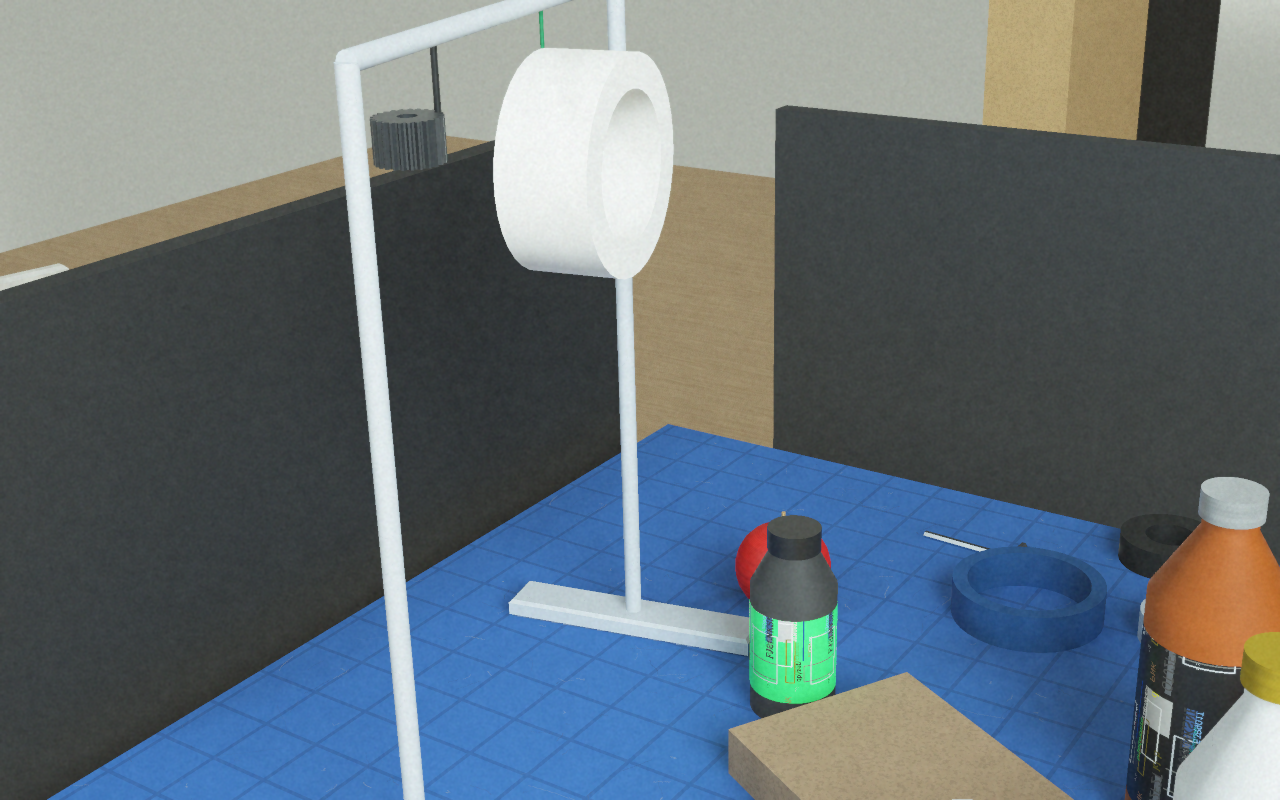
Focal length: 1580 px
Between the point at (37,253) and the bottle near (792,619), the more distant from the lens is the point at (37,253).
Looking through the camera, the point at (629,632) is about 98 cm away.
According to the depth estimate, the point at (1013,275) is 131 cm from the camera.
